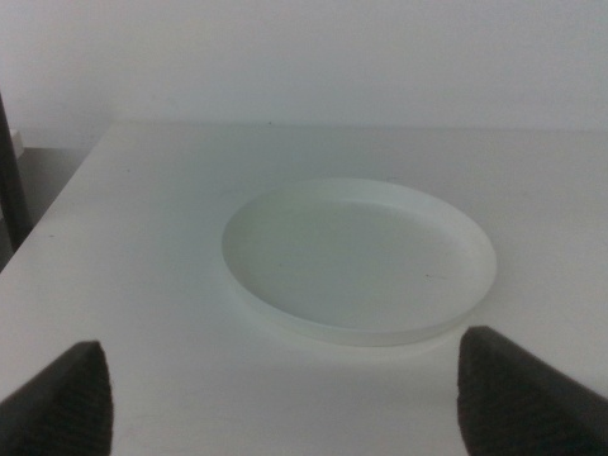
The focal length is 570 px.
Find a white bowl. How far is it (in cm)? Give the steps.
Pixel: (362, 261)
Edges: (226, 262), (495, 262)
Size in the image = 495 - 226 = 269 px
Physical size: about 18.0 cm
Depth = focal length * physical size / size in the image = 570 * 18.0 / 269 = 38.1 cm
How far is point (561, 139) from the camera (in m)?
0.595
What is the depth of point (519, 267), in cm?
40.0
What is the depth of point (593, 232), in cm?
43.9
